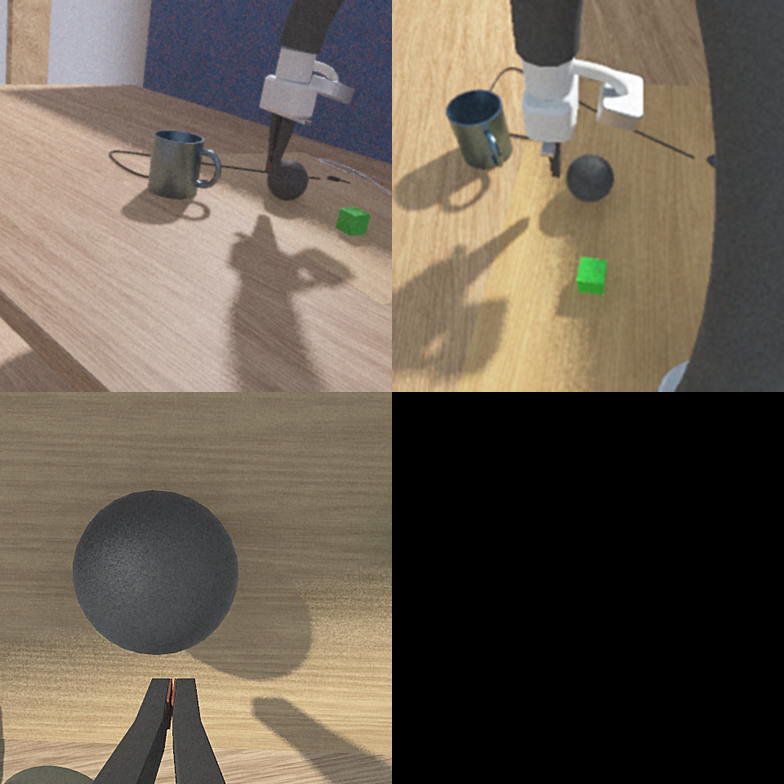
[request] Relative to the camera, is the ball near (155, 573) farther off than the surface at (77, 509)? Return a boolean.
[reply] false
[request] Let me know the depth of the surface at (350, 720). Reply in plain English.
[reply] It's 19.7 centimeters away.
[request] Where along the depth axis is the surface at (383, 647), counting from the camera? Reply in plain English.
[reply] 18.5 centimeters or so.
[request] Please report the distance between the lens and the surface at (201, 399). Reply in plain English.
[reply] 15.5 centimeters, roughly.
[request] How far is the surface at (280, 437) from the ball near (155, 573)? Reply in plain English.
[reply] They're about 9.6 centimeters apart.
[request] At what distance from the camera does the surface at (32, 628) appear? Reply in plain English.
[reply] It's roughly 18.6 centimeters from the lens.
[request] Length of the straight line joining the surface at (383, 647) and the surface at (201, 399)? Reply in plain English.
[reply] They're about 15.6 centimeters apart.
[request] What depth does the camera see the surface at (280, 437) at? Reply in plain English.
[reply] It's about 15.8 centimeters away.
